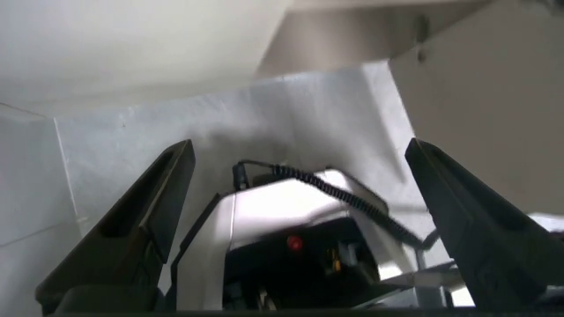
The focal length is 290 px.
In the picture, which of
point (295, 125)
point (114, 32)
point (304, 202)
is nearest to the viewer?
point (114, 32)

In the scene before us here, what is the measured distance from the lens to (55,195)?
1.941ft

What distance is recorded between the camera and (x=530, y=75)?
0.454 m

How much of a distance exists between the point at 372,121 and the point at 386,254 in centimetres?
41.1

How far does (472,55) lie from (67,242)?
0.899 meters

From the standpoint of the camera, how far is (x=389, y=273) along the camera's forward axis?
1.923 ft

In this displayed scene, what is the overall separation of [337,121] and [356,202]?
328 mm

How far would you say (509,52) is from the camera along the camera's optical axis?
470mm

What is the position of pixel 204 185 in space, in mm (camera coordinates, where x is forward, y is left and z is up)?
(731, 196, -61)

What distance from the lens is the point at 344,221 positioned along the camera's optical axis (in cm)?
56.4

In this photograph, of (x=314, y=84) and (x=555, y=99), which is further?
(x=314, y=84)

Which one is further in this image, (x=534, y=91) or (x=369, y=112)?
(x=369, y=112)

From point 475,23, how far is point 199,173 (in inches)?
25.93

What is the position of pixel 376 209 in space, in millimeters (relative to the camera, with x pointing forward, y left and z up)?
(581, -195, -97)

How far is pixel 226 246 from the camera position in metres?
0.502

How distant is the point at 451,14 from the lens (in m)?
0.517

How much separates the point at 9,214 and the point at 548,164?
2.888ft

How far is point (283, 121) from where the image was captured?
0.785m

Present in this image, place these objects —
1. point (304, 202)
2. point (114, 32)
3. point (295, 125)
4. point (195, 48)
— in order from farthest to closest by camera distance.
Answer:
point (295, 125) > point (304, 202) > point (195, 48) > point (114, 32)

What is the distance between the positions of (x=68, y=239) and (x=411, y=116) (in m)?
0.855

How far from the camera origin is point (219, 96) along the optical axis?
2.422ft

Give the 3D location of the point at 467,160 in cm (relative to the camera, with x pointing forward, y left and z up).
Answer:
(62.7, -41.4, 0.2)
